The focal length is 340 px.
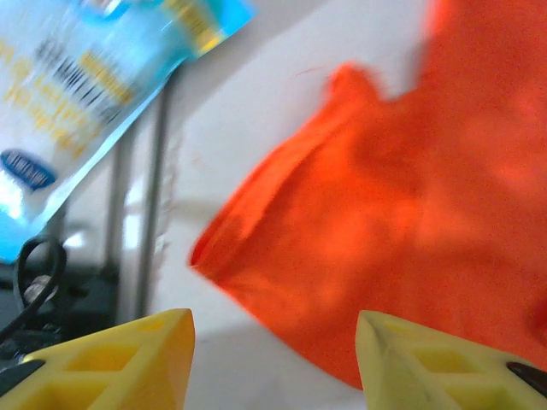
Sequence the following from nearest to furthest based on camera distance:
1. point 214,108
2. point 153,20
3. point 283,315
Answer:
point 153,20, point 214,108, point 283,315

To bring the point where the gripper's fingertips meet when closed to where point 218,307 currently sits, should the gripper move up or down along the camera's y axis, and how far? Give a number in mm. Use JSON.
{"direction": "down", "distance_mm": 26}

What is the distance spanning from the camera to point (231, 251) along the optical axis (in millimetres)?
188

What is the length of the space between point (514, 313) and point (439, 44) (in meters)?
0.184

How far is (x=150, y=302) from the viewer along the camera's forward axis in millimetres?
191

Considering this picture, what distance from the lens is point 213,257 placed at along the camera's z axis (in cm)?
18.8

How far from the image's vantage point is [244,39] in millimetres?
172

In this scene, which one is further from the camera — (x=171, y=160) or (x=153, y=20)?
(x=171, y=160)

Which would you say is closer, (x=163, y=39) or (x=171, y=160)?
(x=163, y=39)

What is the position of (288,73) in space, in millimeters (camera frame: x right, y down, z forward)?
(9, -70, 178)

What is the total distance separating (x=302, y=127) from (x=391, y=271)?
0.103 m

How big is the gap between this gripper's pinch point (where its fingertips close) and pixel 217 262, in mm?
100

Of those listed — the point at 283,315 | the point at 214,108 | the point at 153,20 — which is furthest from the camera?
the point at 283,315

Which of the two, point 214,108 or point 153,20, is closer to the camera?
point 153,20

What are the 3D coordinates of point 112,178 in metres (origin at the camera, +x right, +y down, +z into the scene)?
(-0.083, -0.014, 0.175)

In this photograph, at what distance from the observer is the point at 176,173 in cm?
17.9

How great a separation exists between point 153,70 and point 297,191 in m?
0.095

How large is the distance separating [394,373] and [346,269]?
5.27 inches

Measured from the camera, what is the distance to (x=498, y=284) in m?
0.221

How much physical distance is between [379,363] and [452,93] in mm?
170

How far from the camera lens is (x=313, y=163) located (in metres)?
0.186

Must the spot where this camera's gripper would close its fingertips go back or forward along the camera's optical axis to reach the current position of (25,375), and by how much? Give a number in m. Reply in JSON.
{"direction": "back", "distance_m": 0.034}

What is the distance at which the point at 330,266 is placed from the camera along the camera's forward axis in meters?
0.199

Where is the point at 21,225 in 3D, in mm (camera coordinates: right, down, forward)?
(-125, 10, 166)

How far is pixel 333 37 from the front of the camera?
0.178 m

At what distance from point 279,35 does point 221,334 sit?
171mm

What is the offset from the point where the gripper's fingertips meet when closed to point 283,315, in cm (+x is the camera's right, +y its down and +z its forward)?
(0.5, 3.2, 10.6)
